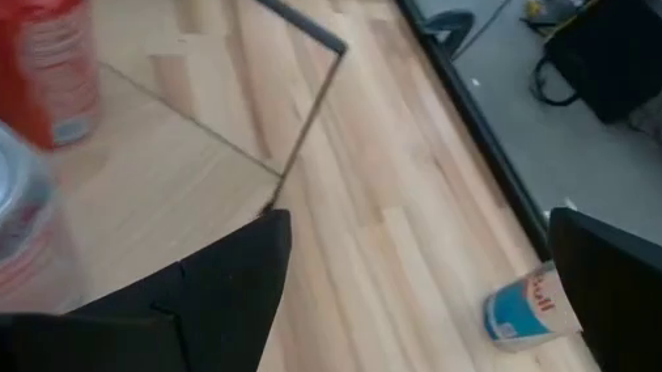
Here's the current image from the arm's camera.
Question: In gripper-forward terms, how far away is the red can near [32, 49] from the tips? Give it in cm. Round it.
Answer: 11

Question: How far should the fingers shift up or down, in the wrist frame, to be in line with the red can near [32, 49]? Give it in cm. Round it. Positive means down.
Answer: -3

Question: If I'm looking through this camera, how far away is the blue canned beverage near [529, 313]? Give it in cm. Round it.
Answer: 32

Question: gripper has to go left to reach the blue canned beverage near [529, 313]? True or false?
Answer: false

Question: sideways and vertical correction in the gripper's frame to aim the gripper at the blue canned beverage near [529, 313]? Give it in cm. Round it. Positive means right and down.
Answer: [10, 17]

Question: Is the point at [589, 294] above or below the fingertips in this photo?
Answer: below

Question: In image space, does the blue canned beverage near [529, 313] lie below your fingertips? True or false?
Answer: true

